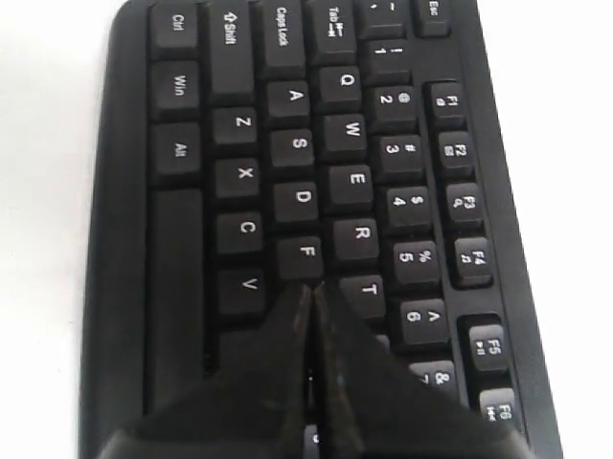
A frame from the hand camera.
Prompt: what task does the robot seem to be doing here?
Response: pressing keys on a keyboard

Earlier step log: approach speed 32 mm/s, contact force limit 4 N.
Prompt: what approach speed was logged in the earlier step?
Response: The logged approach speed was 32 mm/s.

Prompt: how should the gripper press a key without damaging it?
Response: Press straight down with light force and release once the key bottoms out.

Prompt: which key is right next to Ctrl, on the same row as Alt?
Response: the Win key

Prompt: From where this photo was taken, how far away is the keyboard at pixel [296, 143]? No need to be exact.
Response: Approximately 6 in

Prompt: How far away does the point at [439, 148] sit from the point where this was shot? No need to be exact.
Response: Approximately 7 in

